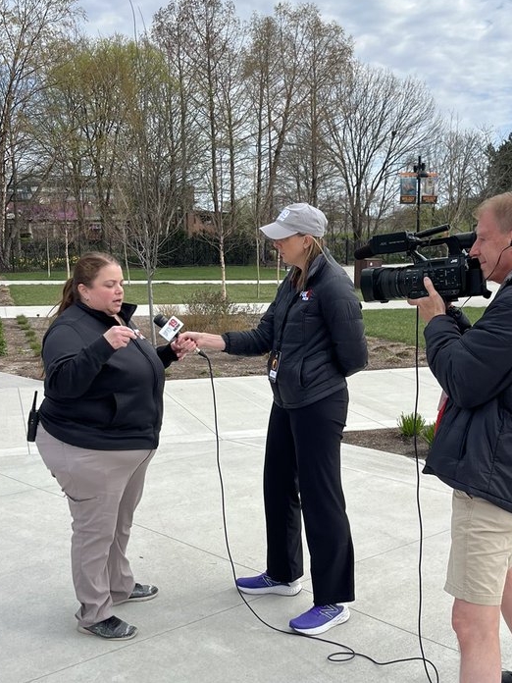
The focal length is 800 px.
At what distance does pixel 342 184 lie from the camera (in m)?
43.4

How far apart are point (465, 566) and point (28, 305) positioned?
20746 millimetres

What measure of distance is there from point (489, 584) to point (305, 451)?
1324mm

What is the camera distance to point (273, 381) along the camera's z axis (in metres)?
3.50

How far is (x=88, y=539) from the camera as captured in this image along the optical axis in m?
3.38

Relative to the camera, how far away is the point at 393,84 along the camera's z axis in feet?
136

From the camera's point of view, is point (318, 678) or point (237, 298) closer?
point (318, 678)

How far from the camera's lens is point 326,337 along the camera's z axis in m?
3.44

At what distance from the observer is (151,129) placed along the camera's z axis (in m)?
14.6

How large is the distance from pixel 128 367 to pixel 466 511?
63.8 inches

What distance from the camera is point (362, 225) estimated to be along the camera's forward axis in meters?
43.9

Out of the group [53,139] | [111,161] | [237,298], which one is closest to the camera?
[111,161]

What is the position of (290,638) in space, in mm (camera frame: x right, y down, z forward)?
(150, 1282, 3394)

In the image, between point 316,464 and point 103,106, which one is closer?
point 316,464

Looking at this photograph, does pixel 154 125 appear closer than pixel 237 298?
Yes

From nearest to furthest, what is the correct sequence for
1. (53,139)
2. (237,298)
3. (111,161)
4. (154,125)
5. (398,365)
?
(398,365) → (154,125) → (111,161) → (237,298) → (53,139)

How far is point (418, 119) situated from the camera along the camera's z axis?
41761 mm

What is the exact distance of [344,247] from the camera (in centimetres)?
4474

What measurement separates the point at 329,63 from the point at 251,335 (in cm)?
3618

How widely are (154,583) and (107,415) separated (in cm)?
112

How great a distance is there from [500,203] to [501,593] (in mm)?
1125

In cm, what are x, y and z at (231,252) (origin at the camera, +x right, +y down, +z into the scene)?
(-146, -550, 5023)

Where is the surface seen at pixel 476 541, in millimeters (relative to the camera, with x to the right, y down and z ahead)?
(621, 563, 2201)
